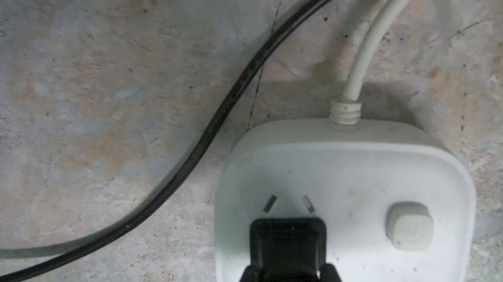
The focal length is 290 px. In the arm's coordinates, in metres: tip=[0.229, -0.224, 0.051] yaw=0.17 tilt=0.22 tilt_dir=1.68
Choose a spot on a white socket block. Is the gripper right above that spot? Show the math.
White socket block: at (374, 168)
Where the gripper would land: (289, 274)
Offset right in the image ≈ 0.030 m
Offset up in the image ≈ 0.029 m
Image right, in the arm's axes = (cos(yaw), sin(yaw)) = (cos(0.17), sin(0.17)) = (0.986, 0.169)
Image up, in the arm's axes = (-sin(yaw), cos(yaw)) = (-0.169, 0.986)
Move = offset right × image right + offset up × image up = 0.030 × (0.986, 0.169) + 0.029 × (-0.169, 0.986) = (0.025, 0.034) m
Goal = tip + move = (0.229, -0.224) + (0.025, 0.034) = (0.254, -0.190) m
Distance to move = √(0.025² + 0.034²) = 0.042 m
Lined up (within 0.02 m)? 0.042 ≥ 0.02, so no
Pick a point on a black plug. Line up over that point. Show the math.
Black plug: at (286, 236)
Where the gripper would land: (289, 274)
Offset right in the image ≈ 0.000 m
Offset up in the image ≈ 0.010 m
Image right, in the arm's axes = (cos(yaw), sin(yaw)) = (cos(0.17), sin(0.17)) = (0.986, 0.169)
Image up, in the arm's axes = (-sin(yaw), cos(yaw)) = (-0.169, 0.986)
Move = offset right × image right + offset up × image up = 0.000 × (0.986, 0.169) + 0.010 × (-0.169, 0.986) = (-0.002, 0.010) m
Goal = tip + move = (0.229, -0.224) + (-0.002, 0.010) = (0.227, -0.214) m
Distance to move = √((-0.002)² + 0.010²) = 0.010 m
Lined up before the move (within 0.02 m)? 0.010 < 0.02, so yes
